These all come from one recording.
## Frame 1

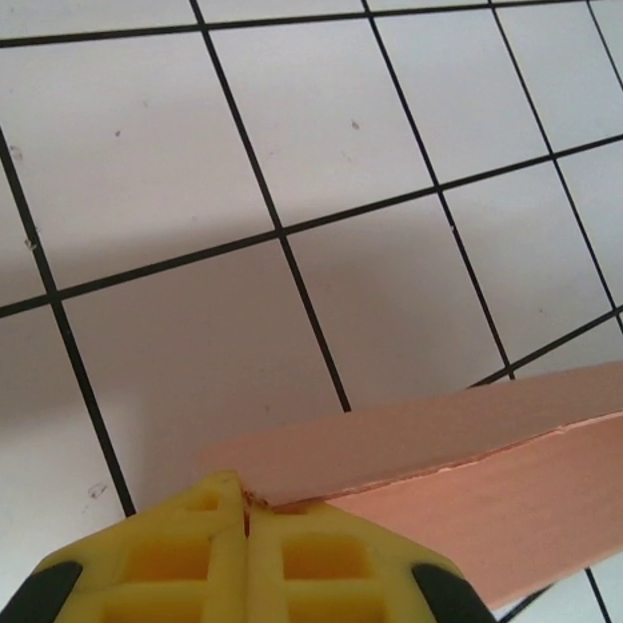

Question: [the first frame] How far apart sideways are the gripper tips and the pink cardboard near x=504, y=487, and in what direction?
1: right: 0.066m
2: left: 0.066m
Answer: 1

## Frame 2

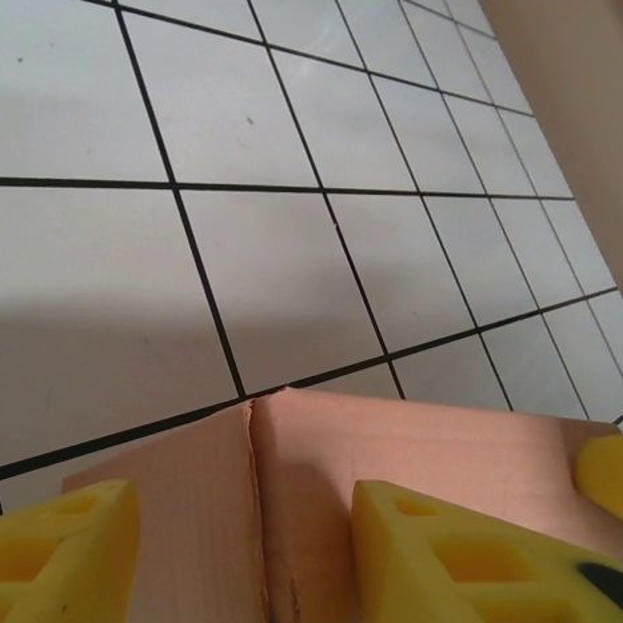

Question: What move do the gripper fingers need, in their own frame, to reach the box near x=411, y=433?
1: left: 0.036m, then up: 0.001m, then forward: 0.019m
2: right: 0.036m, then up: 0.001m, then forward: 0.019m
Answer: 2

